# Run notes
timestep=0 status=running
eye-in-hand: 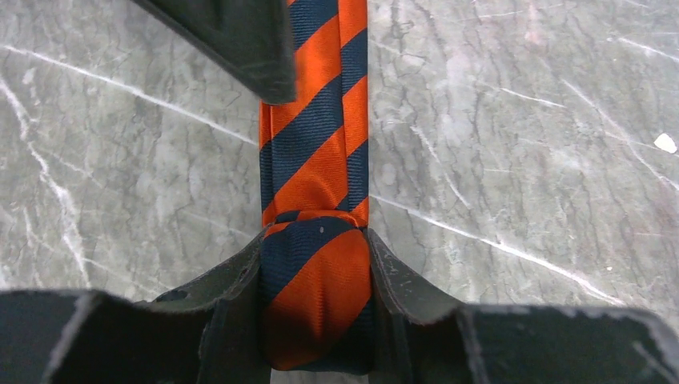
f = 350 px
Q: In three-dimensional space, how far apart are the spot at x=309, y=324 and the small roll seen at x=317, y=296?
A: ~0.9 cm
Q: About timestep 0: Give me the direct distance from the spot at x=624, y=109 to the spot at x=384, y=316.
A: ~17.4 cm
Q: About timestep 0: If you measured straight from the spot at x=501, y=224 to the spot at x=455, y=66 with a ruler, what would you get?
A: ~8.2 cm
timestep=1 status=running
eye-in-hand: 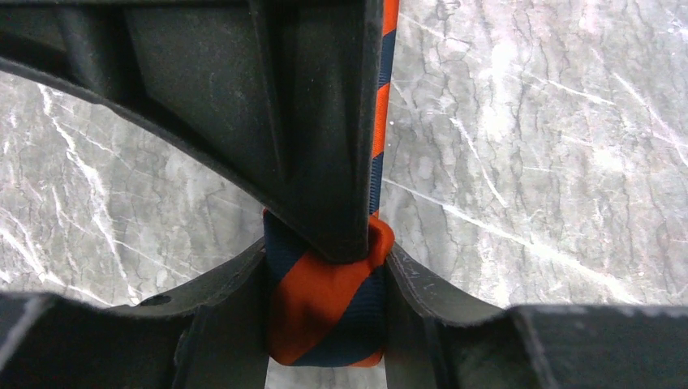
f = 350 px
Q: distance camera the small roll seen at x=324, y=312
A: ~10.9 cm
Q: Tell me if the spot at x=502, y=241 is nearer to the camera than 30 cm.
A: yes
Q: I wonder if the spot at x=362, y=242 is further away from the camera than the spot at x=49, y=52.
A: yes
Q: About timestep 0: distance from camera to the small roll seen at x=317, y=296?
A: ~10.4 cm
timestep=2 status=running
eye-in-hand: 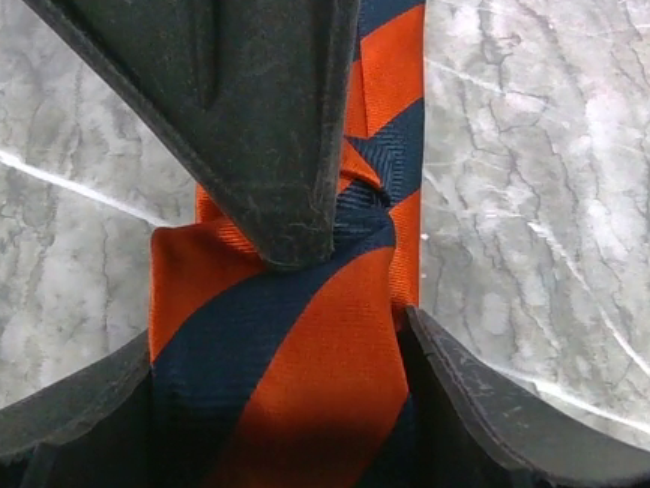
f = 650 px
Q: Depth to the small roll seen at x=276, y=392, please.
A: ~10.6 cm
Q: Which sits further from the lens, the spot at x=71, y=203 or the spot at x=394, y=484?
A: the spot at x=71, y=203
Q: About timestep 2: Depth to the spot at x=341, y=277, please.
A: ~11.6 cm
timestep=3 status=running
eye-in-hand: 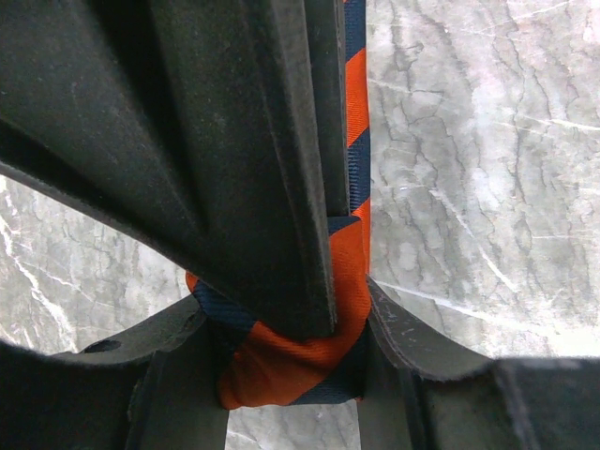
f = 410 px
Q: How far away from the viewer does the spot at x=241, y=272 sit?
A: ~8.3 cm
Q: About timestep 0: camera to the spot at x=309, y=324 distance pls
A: ~10.4 cm
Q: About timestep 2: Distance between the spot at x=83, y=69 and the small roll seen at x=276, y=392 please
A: ~12.1 cm
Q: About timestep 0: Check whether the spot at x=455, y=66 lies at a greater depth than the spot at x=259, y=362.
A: yes
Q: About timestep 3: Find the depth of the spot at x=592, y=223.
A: ~13.8 cm
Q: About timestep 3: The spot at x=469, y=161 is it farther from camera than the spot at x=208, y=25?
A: yes
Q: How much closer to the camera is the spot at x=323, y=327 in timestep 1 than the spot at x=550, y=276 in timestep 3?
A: 3.0 cm
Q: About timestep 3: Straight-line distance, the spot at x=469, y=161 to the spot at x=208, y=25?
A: ~12.3 cm
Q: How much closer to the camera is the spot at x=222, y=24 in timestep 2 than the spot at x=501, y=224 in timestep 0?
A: 6.2 cm
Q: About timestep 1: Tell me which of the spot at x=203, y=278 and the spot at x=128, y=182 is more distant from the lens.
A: the spot at x=128, y=182
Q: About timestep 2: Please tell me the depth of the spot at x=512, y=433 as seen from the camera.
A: ~7.9 cm
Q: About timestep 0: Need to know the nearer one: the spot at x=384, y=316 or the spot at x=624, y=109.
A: the spot at x=384, y=316
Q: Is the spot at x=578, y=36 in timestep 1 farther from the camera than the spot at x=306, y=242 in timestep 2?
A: yes
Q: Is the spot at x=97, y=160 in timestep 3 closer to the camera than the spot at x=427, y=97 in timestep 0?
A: yes
